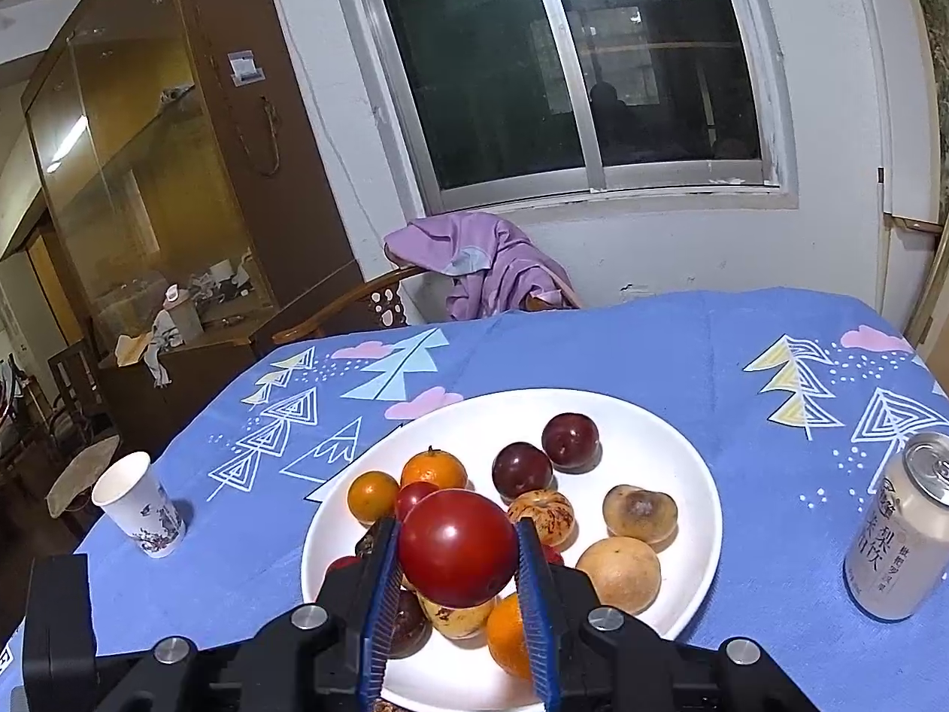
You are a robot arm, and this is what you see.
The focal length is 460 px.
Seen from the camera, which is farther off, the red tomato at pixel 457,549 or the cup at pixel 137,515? The cup.
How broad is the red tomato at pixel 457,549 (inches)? 1.1in.
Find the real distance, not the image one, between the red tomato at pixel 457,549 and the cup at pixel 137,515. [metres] 0.372m.
